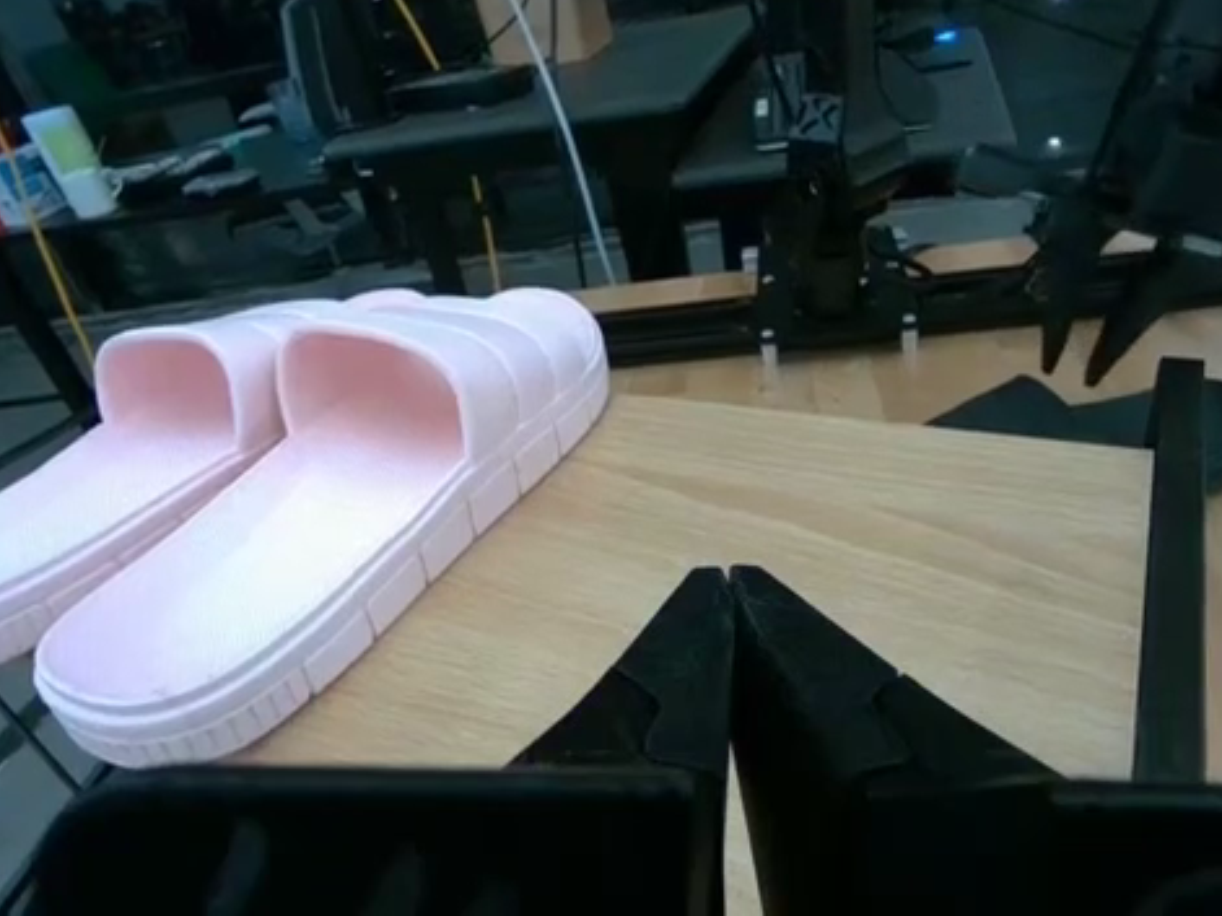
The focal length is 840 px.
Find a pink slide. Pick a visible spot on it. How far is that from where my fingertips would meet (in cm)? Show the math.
Where the fingertips would meet: pixel (728, 605), depth: about 11.0 cm
Pink slide: pixel (444, 393), depth: about 28.0 cm
Forward = object depth - fingertip depth = 28.0 - 11.0 = 17.0 cm
Right of the fingertips: about -7.9 cm
Down from the fingertips: about -4.1 cm
Total distance = sqrt(forward^2 + right^2 + down^2) = sqrt(17.0^2 + (-7.9)^2 + (-4.1)^2) = 19.2 cm
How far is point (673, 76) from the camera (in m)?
0.996
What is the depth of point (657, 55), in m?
1.119
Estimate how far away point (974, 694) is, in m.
0.206
